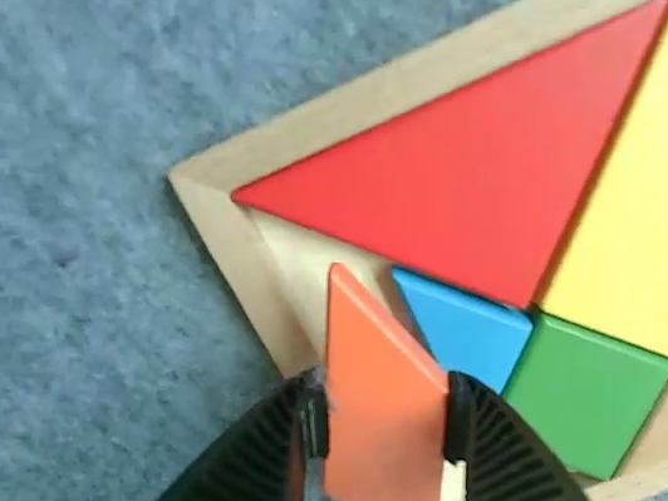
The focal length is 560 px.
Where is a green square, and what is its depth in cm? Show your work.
Position in the image: (583, 386)
Edge pixels: (516, 367), (642, 424)
Apparent size = √((642 - 516)² + (424 - 367)²) = 138 px
Actual size ≈ 3.5 cm
Depth = focal length × actual size / apparent size = 560 × 3.5 / 138 = 14.2 cm
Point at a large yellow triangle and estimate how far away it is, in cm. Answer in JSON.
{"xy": [661, 270], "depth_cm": 12.6}
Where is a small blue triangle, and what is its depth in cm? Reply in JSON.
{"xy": [476, 335], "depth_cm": 13.0}
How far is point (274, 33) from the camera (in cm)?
11.8
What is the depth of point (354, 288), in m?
0.108
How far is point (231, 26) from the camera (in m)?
0.118
